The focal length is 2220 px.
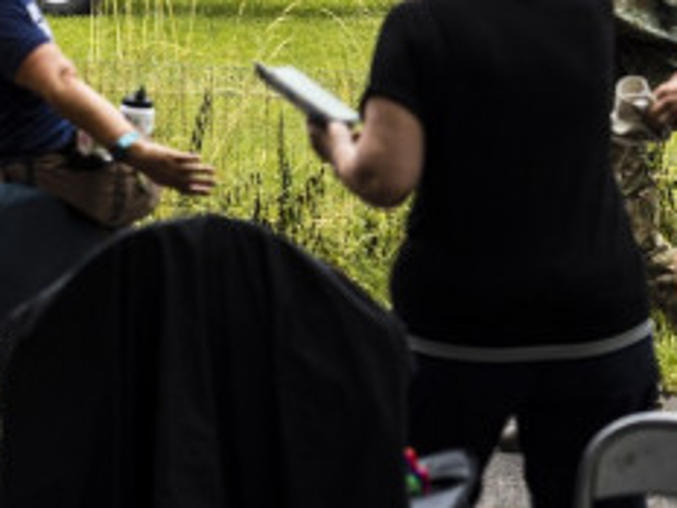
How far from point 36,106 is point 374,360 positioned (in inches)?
71.3

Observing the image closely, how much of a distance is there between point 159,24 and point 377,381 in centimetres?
702

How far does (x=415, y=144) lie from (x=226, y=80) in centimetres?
680

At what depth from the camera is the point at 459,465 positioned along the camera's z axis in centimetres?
399

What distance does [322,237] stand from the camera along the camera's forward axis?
9913 millimetres

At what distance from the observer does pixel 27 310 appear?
3.46 metres

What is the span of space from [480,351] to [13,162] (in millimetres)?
1486

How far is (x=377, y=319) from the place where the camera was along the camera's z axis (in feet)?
11.6

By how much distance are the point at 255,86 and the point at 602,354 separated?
6.64 meters

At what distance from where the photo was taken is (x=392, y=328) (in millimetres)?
3540

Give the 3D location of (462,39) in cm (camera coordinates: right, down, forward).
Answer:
(22, -38, 395)

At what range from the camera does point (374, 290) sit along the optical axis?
946 centimetres

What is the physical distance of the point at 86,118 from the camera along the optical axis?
4.70 meters

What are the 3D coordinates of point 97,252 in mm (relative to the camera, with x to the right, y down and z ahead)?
(-374, -2, 3441)

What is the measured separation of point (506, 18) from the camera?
3.99m

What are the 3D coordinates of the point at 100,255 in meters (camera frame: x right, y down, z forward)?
(-0.37, 0.00, 3.43)

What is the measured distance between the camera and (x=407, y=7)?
3993 mm
